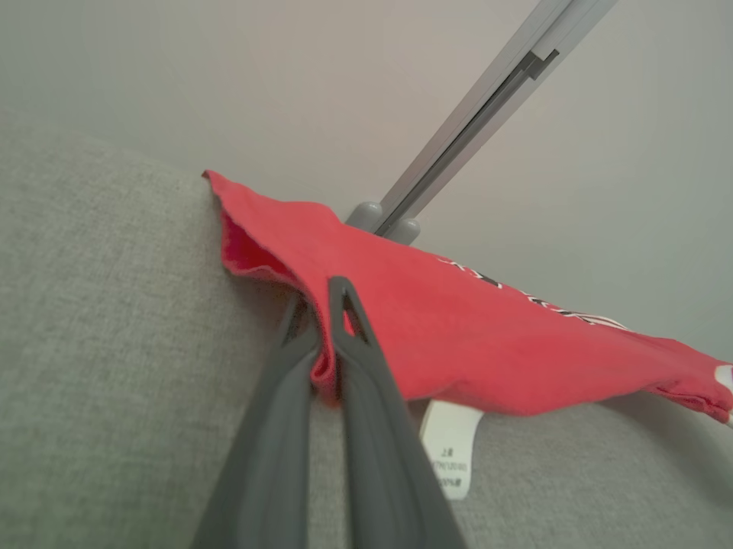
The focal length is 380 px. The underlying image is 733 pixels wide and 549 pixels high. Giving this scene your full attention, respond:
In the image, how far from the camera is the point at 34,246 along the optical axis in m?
0.11

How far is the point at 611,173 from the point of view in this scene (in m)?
0.51

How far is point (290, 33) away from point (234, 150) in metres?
0.15

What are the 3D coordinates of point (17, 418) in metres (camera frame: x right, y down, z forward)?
(-0.082, 0.034, 0.080)

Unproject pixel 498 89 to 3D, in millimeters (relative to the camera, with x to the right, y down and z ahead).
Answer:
(145, -204, 422)

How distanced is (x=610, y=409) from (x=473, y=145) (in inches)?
12.93

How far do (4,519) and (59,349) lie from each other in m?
0.04

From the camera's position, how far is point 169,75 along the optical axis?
371mm

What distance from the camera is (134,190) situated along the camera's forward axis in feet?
0.49

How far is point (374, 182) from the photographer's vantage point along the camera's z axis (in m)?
0.49

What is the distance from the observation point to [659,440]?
0.25m

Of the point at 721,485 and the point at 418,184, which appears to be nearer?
the point at 721,485

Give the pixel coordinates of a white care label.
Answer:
(453, 447)

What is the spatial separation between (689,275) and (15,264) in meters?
0.86

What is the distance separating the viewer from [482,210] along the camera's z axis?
1.769 ft

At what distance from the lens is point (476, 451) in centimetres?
15.9

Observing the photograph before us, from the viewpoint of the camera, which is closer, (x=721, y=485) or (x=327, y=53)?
(x=721, y=485)

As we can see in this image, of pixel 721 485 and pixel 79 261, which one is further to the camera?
pixel 721 485
